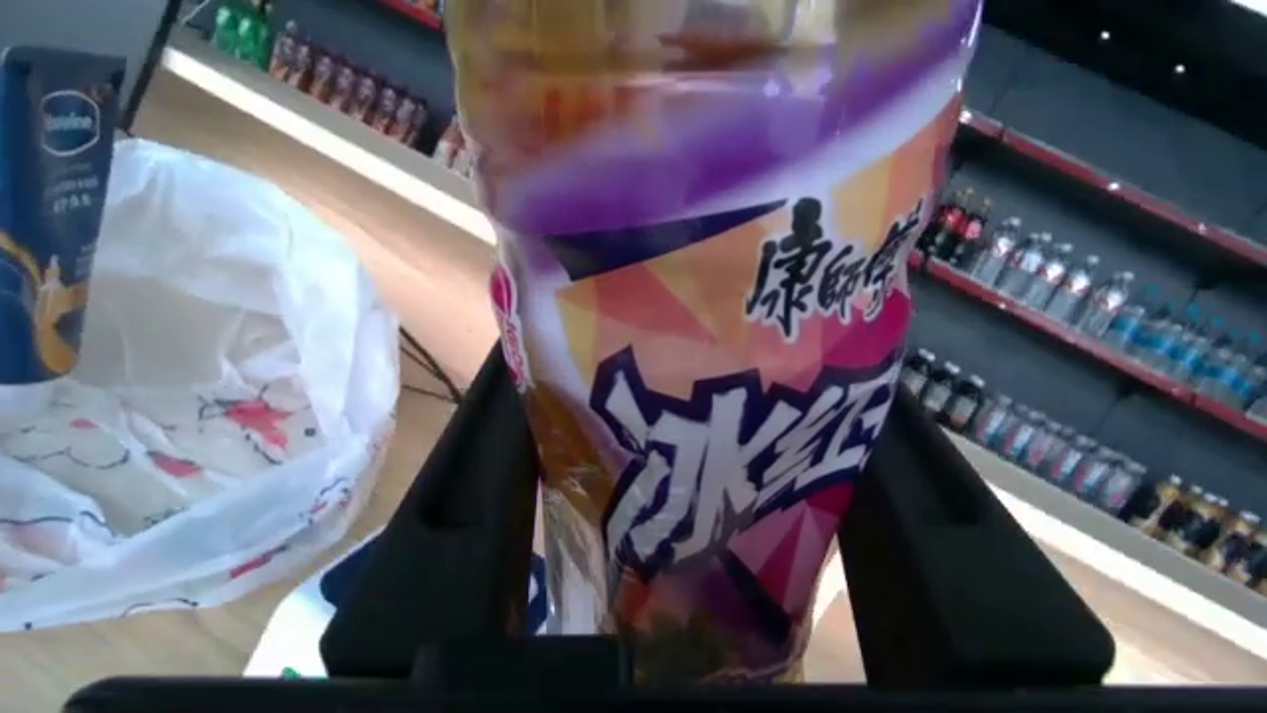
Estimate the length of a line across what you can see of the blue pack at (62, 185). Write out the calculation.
Actual span: about 16.2 cm
Edges: (62, 52), (62, 375)
Apparent span = 375 - 52 = 323 px
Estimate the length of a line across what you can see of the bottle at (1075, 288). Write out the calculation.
Actual span: about 16.6 cm
Edges: (1058, 318), (1094, 257)
Apparent span = sqrt((1094 - 1058)^2 + (318 - 257)^2) = 71 px
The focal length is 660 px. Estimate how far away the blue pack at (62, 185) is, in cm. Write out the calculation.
Distance = focal length * actual span / apparent span = 660 * 16.2 / 323 = 33.1 cm
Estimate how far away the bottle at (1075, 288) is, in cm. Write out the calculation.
Distance = focal length * actual span / apparent span = 660 * 16.6 / 71 = 154.3 cm
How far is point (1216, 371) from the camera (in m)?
1.57
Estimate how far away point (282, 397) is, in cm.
46.3
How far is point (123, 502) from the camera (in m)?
0.33
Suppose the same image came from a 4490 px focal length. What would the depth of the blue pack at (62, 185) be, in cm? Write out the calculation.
Distance = focal length * actual span / apparent span = 4490 * 16.2 / 323 = 225.2 cm
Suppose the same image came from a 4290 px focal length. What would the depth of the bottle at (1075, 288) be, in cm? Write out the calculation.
Distance = focal length * actual span / apparent span = 4290 * 16.6 / 71 = 1003.0 cm
